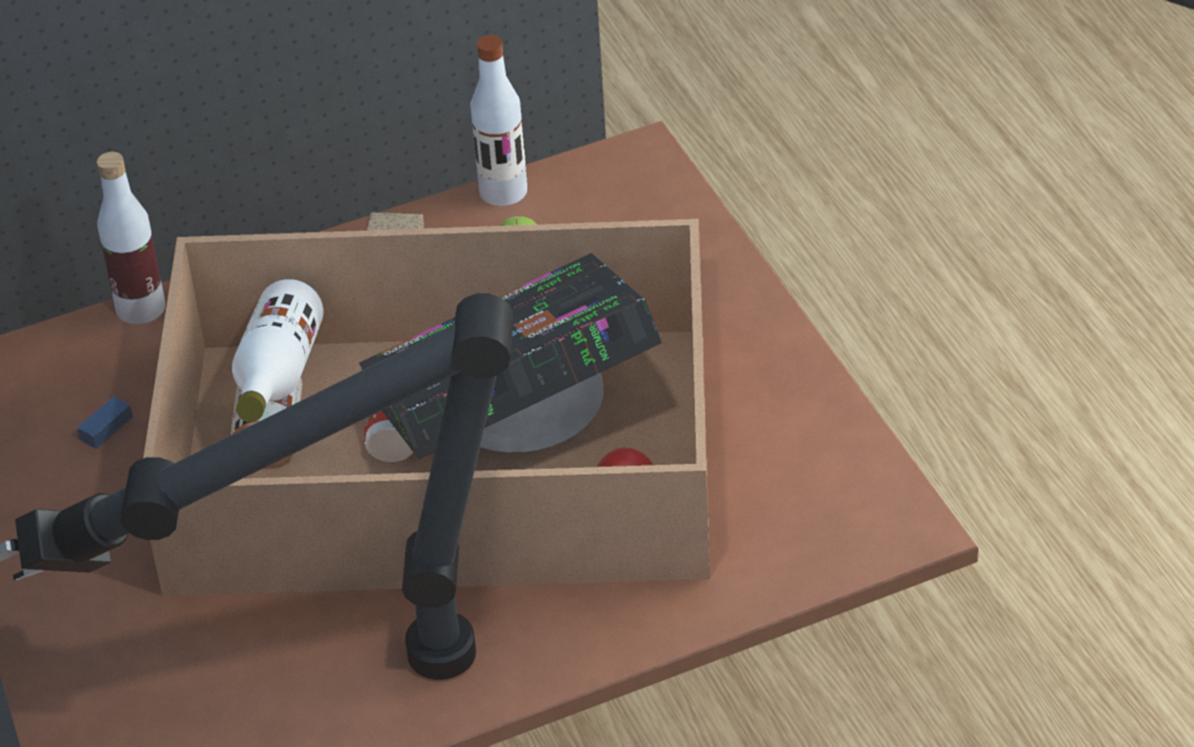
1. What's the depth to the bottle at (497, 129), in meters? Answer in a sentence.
From the look of it, the bottle at (497, 129) is 3.71 m from the camera.
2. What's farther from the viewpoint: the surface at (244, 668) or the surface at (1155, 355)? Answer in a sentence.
When the surface at (244, 668) and the surface at (1155, 355) are compared by camera distance, the farther is the surface at (1155, 355).
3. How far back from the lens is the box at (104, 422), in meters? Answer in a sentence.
The image puts the box at (104, 422) at a depth of 3.53 m.
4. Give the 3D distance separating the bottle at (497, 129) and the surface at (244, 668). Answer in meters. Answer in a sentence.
Going straight from the bottle at (497, 129) to the surface at (244, 668) covers 0.79 m.
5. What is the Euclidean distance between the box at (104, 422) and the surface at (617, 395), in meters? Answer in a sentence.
The 3D distance between the box at (104, 422) and the surface at (617, 395) comes to 0.59 m.
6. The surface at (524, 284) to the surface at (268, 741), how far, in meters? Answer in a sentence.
Between the surface at (524, 284) and the surface at (268, 741), the distance is 0.62 m.
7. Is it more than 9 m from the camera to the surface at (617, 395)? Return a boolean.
false
